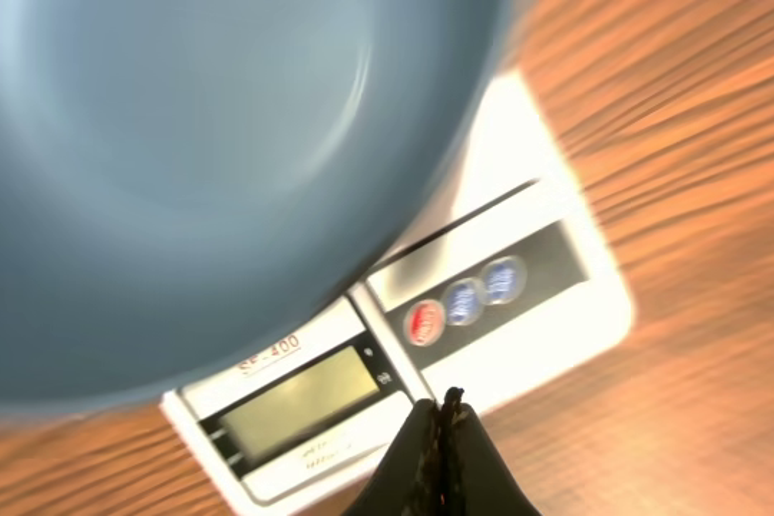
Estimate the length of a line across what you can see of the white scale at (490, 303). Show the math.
Real size ≈ 15.4 cm
Edges: (170, 421), (581, 198)
Size in pixels = √((581 − 170)² + (421 − 198)²) = 468 px
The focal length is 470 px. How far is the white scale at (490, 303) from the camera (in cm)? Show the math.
Depth = focal length × real size / size in pixels = 470 × 15.4 / 468 = 15.5 cm
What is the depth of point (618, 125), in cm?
16.9
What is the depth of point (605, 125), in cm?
16.9
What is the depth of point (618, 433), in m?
0.173
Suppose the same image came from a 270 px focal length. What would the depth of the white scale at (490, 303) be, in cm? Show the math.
Depth = focal length × real size / size in pixels = 270 × 15.4 / 468 = 8.9 cm
